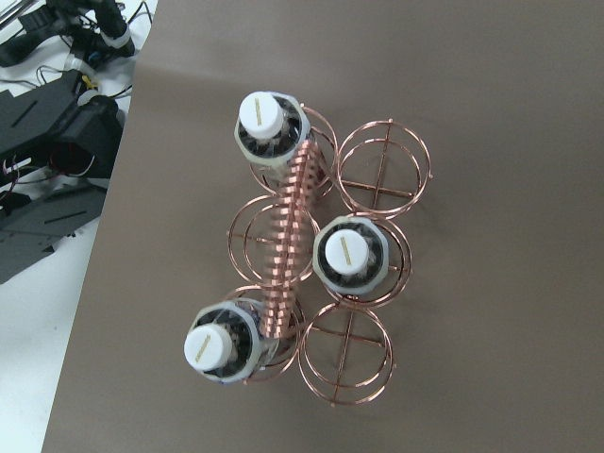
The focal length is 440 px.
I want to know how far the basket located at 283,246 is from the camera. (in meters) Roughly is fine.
0.38
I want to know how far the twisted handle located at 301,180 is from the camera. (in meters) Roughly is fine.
0.37
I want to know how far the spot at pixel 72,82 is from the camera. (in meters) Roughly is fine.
0.63
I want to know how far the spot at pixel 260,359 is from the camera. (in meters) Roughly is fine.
0.36
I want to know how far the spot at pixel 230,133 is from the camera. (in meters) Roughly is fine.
0.55
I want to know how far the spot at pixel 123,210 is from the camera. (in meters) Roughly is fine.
0.55
